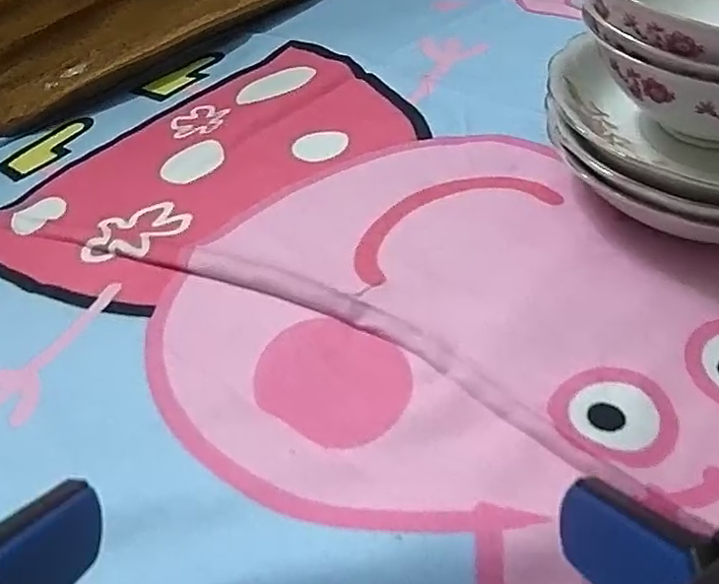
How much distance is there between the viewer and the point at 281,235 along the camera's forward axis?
0.822ft

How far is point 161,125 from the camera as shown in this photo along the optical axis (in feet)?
1.106

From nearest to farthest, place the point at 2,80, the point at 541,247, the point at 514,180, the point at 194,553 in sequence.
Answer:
1. the point at 194,553
2. the point at 541,247
3. the point at 514,180
4. the point at 2,80

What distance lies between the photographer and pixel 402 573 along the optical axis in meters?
0.152

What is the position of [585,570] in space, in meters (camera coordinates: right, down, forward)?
(0.045, 0.055, 0.133)

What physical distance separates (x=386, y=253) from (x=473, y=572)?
4.47 inches

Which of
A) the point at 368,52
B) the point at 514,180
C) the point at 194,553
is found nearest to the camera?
the point at 194,553

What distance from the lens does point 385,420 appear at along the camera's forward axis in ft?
0.609

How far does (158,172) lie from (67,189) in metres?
0.046

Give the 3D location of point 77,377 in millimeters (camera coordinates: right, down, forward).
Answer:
(-87, 26, 214)

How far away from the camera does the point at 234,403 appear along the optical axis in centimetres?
19.7

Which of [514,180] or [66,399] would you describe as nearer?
[66,399]

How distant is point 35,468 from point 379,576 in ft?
0.339

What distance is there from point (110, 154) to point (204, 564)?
0.223 metres

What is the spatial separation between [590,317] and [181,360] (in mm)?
120

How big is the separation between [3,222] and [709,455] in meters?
0.287

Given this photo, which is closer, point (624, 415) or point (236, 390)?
point (624, 415)

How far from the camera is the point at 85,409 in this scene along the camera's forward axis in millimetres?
203

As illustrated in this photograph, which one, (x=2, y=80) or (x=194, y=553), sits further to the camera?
(x=2, y=80)

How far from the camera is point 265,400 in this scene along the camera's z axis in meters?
0.197

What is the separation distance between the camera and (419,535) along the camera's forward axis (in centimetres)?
15.8

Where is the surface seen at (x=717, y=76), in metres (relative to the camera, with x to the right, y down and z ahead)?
(0.101, -0.061, 0.183)

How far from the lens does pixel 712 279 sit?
0.692 feet
